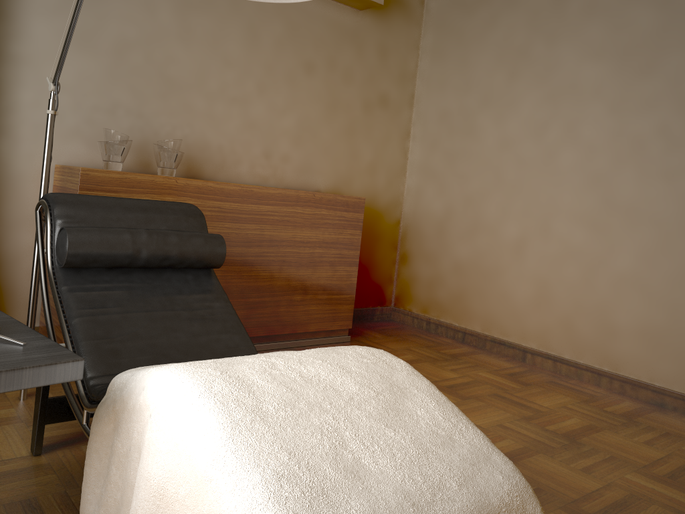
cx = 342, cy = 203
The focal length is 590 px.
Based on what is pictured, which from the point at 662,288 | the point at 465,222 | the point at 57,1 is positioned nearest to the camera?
the point at 57,1

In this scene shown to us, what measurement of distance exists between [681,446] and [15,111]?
3.30 metres

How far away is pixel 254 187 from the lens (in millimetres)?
3120

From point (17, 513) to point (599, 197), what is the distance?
3025 mm

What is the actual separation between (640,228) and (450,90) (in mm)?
1637

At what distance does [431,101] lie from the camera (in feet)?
14.2

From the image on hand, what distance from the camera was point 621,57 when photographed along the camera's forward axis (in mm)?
3285

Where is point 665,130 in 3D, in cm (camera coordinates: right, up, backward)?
(168, 38, -308)

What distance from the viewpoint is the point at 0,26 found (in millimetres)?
2705

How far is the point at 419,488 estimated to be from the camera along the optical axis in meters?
1.05

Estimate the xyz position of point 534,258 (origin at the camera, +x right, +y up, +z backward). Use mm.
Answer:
(1169, -335, -3605)

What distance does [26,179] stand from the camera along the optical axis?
282 cm

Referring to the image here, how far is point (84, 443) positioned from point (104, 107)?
1724 millimetres

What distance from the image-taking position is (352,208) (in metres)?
3.57

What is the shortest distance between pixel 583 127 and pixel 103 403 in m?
2.97

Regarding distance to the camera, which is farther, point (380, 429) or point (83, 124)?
point (83, 124)

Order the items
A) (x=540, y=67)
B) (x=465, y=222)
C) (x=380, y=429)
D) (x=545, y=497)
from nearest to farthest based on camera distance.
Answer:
(x=380, y=429) < (x=545, y=497) < (x=540, y=67) < (x=465, y=222)

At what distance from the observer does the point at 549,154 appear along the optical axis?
3.58m

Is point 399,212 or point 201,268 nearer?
point 201,268

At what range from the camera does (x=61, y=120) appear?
2903 mm

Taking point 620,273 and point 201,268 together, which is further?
point 620,273

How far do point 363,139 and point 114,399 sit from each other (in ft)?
9.99

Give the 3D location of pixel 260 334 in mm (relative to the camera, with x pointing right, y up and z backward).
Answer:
(-446, -714, -3218)
